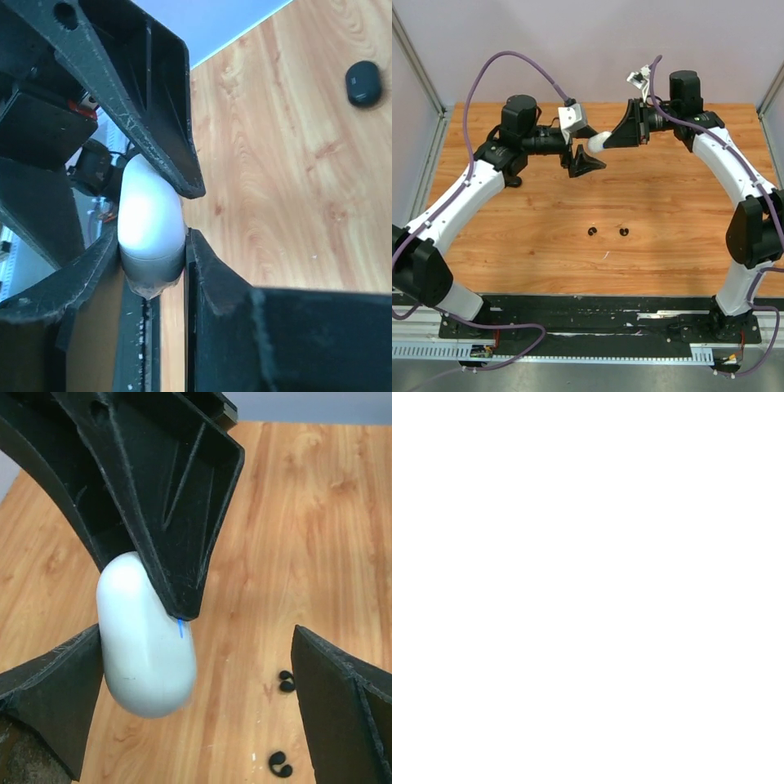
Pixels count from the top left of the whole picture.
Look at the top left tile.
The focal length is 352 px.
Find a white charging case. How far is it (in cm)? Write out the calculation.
Pixel: (151, 214)
Opposite edges: (117, 232), (183, 218)
Size in the image = sqrt((183 - 117)^2 + (232 - 218)^2) = 67 px
True size: about 2.4 cm
Distance = focal length * true size / size in the image = 352 * 2.4 / 67 = 12.6 cm
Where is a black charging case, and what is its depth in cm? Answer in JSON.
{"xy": [362, 82], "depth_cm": 42.6}
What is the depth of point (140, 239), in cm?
11.7
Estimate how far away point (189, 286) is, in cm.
9.7
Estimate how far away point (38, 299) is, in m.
0.07
